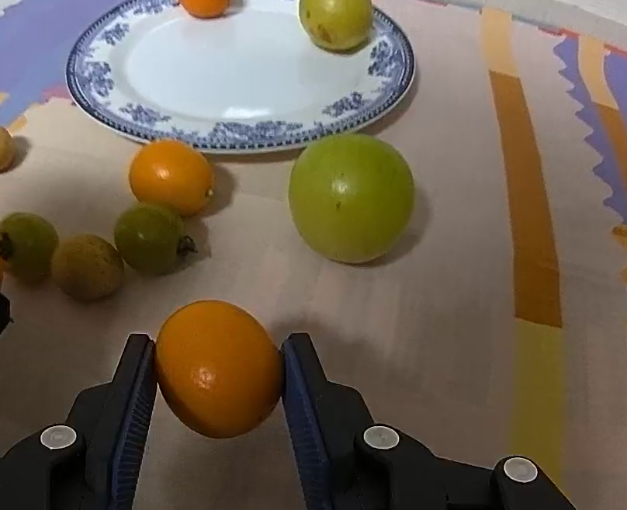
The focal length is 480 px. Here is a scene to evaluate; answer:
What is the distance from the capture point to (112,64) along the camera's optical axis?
0.26m

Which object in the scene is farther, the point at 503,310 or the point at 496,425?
the point at 503,310

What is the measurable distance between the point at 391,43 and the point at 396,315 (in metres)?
0.19

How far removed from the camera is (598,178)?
24.5cm

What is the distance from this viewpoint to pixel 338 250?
0.18 metres

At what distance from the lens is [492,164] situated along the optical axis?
242 millimetres

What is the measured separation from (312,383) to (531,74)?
307mm

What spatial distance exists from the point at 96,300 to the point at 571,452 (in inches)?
7.73

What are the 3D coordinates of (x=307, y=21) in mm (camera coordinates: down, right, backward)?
(-143, 1, -271)

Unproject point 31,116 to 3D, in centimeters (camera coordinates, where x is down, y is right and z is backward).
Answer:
(-8.2, -16.7, -24.1)

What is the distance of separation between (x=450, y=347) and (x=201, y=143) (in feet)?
0.46

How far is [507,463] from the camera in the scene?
0.07m

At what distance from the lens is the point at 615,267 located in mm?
207

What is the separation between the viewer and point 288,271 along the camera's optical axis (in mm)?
192

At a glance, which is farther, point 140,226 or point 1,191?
point 1,191

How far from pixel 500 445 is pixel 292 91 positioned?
20.9cm

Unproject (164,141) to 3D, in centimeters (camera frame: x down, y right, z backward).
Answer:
(-4.8, -6.3, -19.3)

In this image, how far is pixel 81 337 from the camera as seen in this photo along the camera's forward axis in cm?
16.5

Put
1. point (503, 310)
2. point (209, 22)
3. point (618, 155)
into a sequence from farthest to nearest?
point (209, 22), point (618, 155), point (503, 310)

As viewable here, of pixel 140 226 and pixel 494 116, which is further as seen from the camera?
pixel 494 116

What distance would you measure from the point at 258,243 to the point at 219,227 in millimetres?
19

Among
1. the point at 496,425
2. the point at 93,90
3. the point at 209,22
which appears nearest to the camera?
the point at 496,425

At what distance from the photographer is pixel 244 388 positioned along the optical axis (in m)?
0.10
